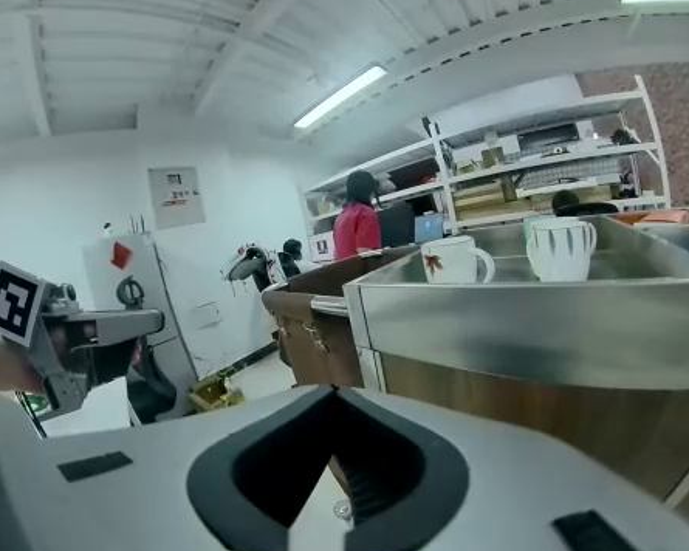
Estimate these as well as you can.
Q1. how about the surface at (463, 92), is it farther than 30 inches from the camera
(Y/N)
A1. Y.

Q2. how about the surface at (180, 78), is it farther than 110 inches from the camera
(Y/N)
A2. N.

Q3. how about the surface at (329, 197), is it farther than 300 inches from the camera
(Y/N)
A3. N.

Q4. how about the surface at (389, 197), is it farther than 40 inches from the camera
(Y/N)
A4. Y.

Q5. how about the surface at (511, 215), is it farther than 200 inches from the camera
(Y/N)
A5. N.

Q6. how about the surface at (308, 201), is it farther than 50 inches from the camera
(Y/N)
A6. Y.

